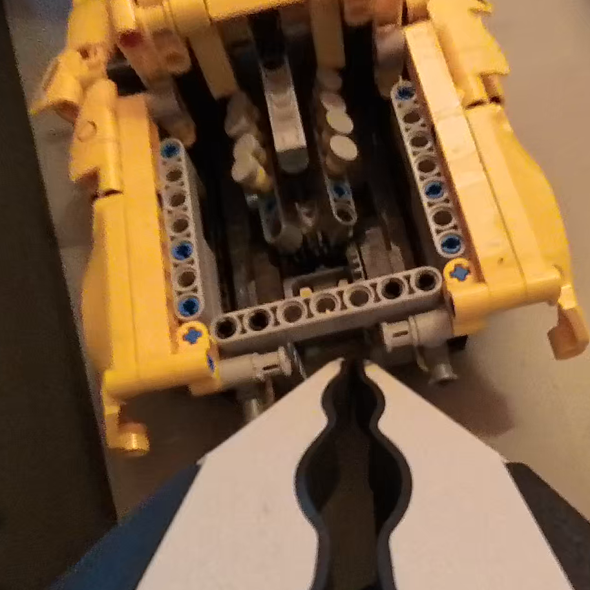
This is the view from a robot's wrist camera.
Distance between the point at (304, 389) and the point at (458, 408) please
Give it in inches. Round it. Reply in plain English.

The point at (304, 389) and the point at (458, 408) sit about 2 inches from each other.

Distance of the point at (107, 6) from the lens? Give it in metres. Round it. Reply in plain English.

From where the picture was taken, the point at (107, 6) is about 0.18 metres away.

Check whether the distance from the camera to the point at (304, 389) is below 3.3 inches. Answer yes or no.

No.

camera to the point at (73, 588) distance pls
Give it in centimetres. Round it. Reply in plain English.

The point at (73, 588) is at a depth of 7 centimetres.

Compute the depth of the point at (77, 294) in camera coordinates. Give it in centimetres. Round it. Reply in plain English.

The point at (77, 294) appears at a camera distance of 20 centimetres.

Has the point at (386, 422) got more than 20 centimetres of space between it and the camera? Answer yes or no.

No.

